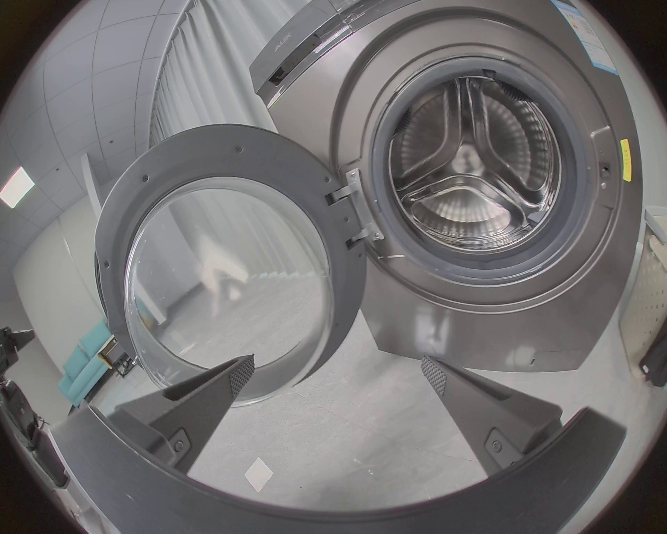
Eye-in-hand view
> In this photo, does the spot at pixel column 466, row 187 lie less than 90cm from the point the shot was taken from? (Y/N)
Y
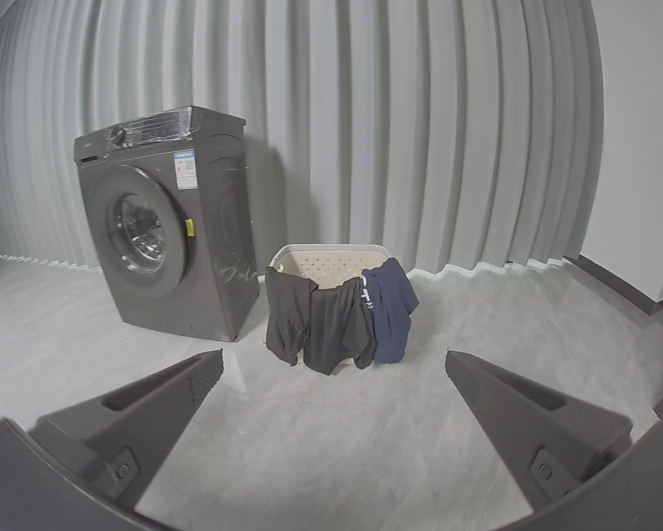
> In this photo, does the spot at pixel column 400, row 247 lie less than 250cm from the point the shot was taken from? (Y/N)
Y
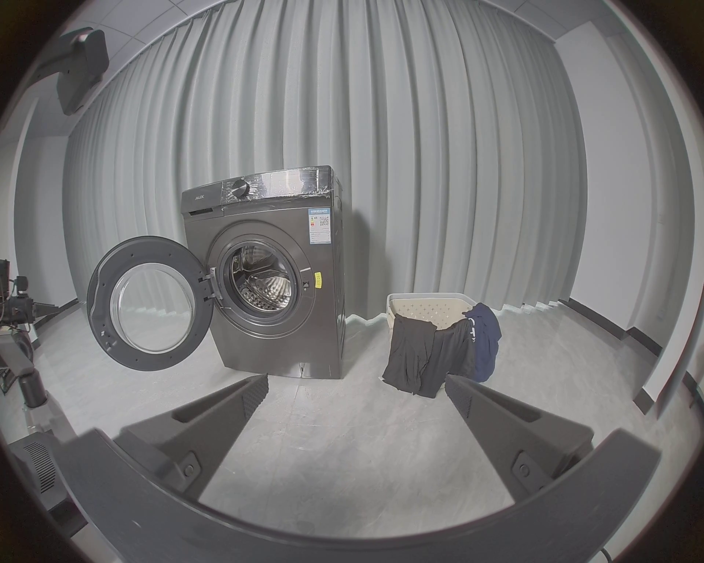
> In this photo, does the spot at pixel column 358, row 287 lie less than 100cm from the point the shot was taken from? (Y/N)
N
